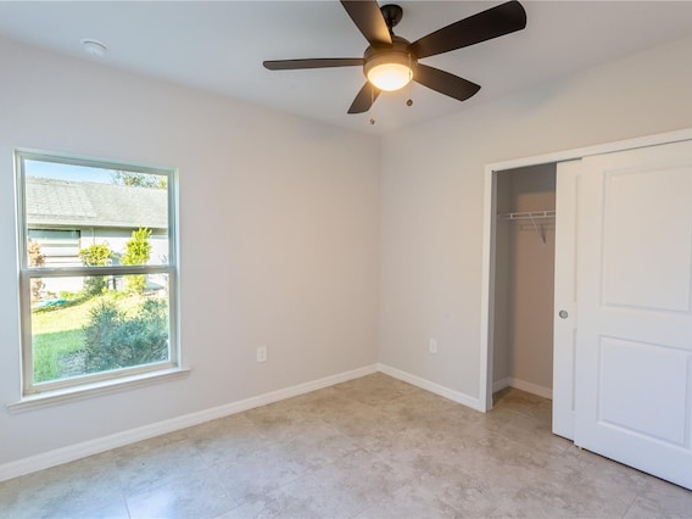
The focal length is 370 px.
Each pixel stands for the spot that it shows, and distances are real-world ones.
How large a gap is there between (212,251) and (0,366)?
1.40 m

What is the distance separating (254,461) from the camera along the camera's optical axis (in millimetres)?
2458

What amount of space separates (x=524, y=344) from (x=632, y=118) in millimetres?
2158

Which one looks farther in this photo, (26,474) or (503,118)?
(503,118)

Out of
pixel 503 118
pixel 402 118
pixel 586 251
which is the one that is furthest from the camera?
pixel 402 118

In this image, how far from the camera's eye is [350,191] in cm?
384

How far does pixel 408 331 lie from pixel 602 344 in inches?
69.7

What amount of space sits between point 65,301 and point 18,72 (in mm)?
1416

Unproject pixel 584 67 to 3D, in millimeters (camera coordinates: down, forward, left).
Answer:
(-1285, 2422, -1597)

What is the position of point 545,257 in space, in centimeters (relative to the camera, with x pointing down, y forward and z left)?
(-2, 340, -186)

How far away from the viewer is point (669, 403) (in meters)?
2.14

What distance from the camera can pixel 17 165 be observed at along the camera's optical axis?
239 cm

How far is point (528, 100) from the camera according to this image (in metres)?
2.77

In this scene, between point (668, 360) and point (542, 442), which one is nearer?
point (668, 360)

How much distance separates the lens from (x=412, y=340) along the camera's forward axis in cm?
378

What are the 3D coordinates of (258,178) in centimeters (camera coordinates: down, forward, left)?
(-69, 323, 74)

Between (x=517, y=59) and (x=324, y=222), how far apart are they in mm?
2077

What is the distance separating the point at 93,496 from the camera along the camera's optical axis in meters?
2.15

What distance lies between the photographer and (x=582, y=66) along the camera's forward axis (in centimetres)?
241

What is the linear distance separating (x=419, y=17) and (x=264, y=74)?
3.88ft

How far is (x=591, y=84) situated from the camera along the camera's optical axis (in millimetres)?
2429

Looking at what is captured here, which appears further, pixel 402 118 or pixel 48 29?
pixel 402 118

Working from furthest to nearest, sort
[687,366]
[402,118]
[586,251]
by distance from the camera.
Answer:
[402,118]
[586,251]
[687,366]
